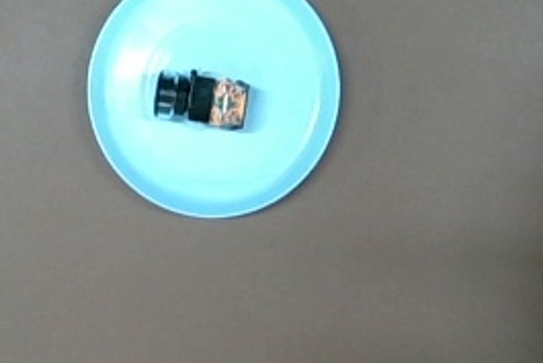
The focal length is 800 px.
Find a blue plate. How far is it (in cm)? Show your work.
Pixel: (218, 17)
Opposite edges: (89, 89), (339, 89)
Size in pixels = 339 - 89 = 250 px
Physical size ≈ 18.5 cm
Distance = focal length * physical size / size in pixels = 800 * 18.5 / 250 = 59.2 cm
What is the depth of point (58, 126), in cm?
60.9
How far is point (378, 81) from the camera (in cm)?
59.5
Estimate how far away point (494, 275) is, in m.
0.615
